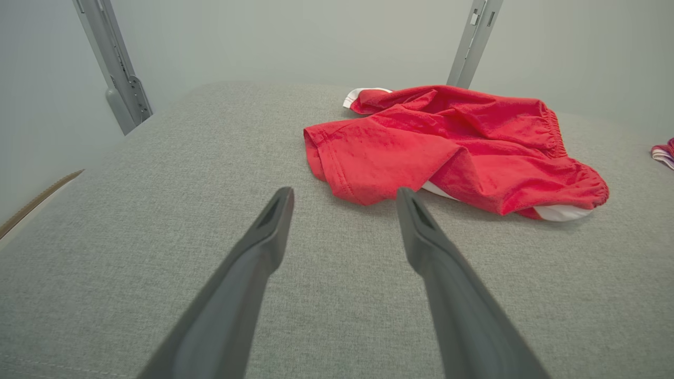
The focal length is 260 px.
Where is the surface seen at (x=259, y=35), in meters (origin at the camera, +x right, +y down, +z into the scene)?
(-0.212, -0.404, 0.699)

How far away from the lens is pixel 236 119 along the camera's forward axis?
1.159 ft

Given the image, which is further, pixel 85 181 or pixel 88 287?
pixel 85 181

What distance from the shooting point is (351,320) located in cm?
18.0

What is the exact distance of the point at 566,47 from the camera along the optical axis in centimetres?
68.2

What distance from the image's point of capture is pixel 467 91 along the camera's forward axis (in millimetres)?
303

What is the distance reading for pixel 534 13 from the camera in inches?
25.09

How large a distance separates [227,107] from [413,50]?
55.8 centimetres

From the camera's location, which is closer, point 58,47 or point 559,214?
point 559,214

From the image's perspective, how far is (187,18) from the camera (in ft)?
2.214

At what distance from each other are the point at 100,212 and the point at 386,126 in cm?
29.2

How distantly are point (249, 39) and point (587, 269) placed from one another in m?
0.824

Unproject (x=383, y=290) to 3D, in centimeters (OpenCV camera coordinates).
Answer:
(3.5, 8.3, 19.4)

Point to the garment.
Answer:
[453,142]

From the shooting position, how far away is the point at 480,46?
0.697 meters

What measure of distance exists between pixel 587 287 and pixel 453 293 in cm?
23.5

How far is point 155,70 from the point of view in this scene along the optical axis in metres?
0.768

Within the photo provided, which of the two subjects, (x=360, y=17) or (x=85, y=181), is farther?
(x=360, y=17)
